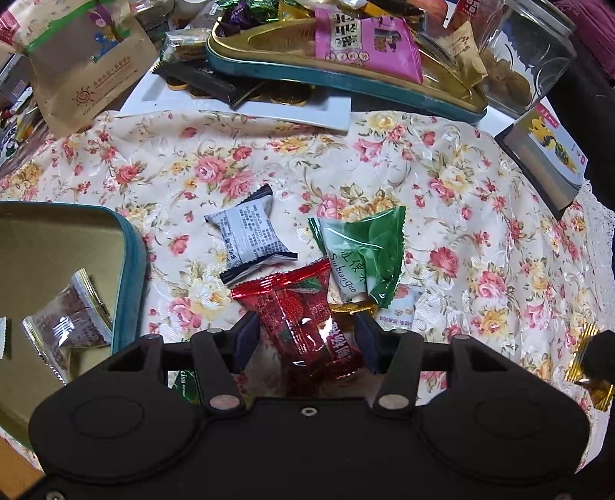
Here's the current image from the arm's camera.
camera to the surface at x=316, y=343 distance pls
15 centimeters

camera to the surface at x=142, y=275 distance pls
18 centimeters

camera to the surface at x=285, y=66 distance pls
21 centimeters

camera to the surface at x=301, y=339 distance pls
15 centimeters

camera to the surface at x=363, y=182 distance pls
23 centimeters

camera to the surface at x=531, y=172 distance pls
26 centimeters

